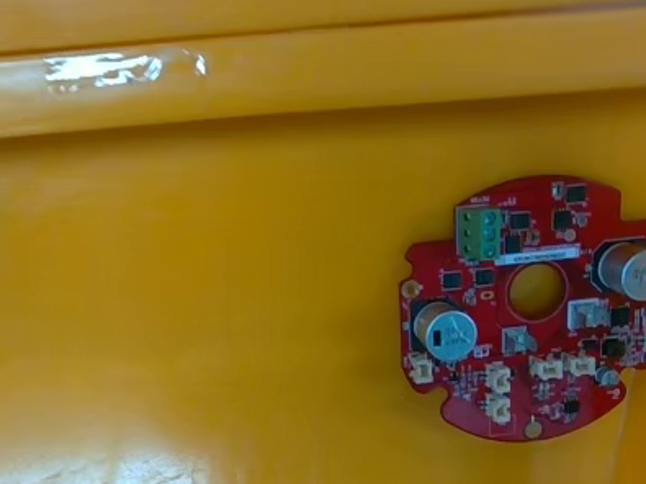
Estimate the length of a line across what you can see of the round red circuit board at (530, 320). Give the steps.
Physical span ≈ 8.9 cm
Edge pixels: (530, 177), (530, 439)
Span in the image = 439 − 177 = 262 px
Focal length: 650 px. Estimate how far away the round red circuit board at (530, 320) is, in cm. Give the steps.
Distance from the camera = focal length × physical span ÷ span in the image = 650 × 8.9 ÷ 262 = 22.1 cm
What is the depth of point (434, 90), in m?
0.128
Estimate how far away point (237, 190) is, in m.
0.199
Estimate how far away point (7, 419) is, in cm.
22.9
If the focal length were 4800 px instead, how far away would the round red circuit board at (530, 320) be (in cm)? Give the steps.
Distance from the camera = focal length × physical span ÷ span in the image = 4800 × 8.9 ÷ 262 = 163.1 cm
